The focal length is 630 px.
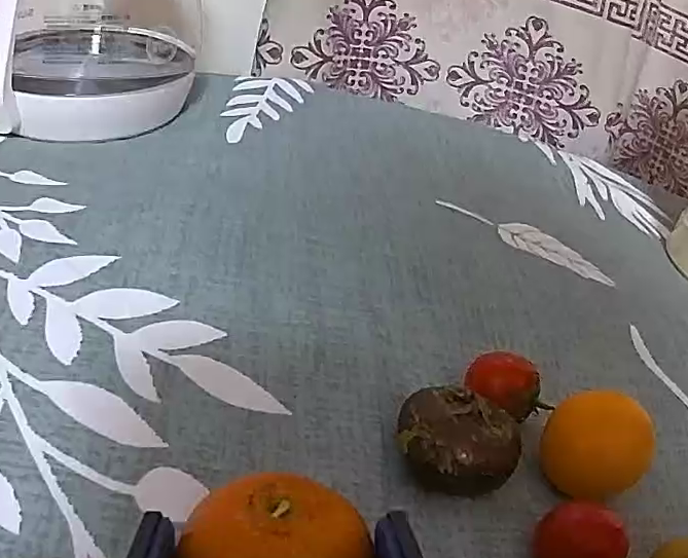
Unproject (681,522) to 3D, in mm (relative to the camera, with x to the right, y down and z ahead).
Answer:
(130, 85, 202)

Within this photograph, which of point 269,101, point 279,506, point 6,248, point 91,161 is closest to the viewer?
point 279,506

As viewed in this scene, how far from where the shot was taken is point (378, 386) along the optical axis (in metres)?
0.223

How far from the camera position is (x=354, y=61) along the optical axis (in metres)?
0.552

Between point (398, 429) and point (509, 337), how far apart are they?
9.4cm

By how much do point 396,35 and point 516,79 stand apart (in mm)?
119

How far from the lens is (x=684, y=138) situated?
1.962 feet

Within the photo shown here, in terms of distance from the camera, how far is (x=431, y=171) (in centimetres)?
41.0

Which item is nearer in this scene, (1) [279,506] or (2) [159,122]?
(1) [279,506]

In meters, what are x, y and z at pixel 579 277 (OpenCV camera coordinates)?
(0.131, -0.004, 0.335)

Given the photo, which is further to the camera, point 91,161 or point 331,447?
point 91,161

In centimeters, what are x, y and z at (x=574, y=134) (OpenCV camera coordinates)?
(22.3, -14.4, 57.5)

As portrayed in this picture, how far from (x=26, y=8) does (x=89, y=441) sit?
0.269 meters

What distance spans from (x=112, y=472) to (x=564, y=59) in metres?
0.535

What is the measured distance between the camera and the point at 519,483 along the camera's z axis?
0.201 meters

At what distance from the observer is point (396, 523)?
0.358ft

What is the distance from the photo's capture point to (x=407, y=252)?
0.309 metres

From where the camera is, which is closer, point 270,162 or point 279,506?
point 279,506

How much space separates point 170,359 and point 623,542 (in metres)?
0.159

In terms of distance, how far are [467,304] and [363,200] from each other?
0.095 meters

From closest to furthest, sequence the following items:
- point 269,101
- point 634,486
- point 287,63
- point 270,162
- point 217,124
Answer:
point 634,486 → point 270,162 → point 217,124 → point 269,101 → point 287,63

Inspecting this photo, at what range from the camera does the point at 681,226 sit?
1.417ft

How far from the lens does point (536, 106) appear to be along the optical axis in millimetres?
573
